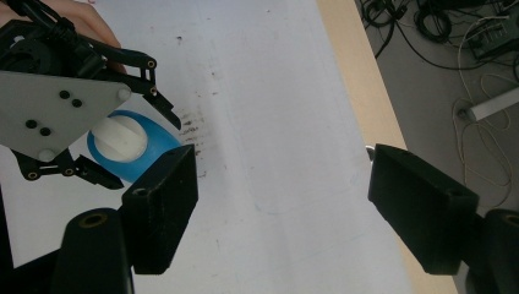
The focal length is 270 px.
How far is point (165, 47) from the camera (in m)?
0.401
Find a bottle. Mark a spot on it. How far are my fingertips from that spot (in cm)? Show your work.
Where the fingertips would meet: pixel (280, 162), depth ≈ 11.2 cm
Bottle: pixel (160, 142), depth ≈ 21.2 cm
Ahead = object depth - fingertip depth = 21.2 - 11.2 = 10.0 cm
Right of the fingertips ≈ -8.7 cm
Down from the fingertips ≈ -1.0 cm
Straight-line distance = √(ahead² + right² + down²) = √(10.0² + (-8.7)² + (-1.0)²) = 13.3 cm
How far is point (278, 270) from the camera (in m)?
0.377
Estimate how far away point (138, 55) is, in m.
0.209
